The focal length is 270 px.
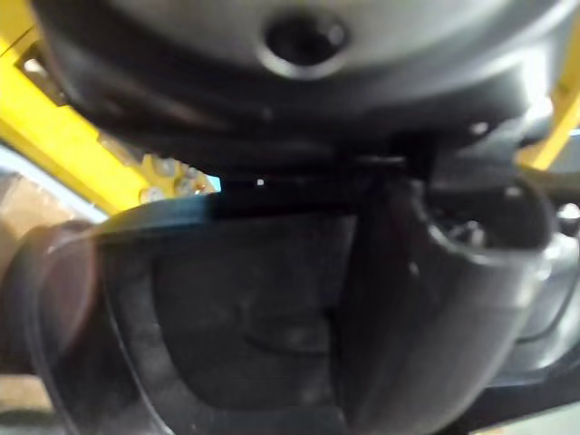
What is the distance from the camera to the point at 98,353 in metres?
0.10

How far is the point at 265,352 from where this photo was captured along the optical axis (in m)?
0.10

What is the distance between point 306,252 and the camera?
84 millimetres

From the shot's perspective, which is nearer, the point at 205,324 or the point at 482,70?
the point at 482,70

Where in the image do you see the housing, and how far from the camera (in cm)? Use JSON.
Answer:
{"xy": [245, 318], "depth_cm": 9.5}

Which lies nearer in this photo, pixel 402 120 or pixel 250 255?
pixel 402 120

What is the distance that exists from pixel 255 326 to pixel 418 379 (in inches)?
2.16

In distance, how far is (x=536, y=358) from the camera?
0.12m

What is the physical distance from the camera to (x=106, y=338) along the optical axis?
0.10 m

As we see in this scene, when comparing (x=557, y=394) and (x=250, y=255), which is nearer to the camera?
(x=250, y=255)

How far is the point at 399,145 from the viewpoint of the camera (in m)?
0.06

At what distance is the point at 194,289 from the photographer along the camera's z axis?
0.304ft

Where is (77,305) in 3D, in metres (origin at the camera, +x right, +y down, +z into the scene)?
(-0.082, 0.027, 0.099)

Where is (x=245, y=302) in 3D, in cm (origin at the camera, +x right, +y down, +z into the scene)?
(-1.9, 2.4, 9.2)

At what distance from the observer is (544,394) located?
0.387 feet

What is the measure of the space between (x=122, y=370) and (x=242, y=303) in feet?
0.21

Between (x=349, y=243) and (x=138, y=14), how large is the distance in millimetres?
68

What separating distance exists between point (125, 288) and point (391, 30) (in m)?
0.11
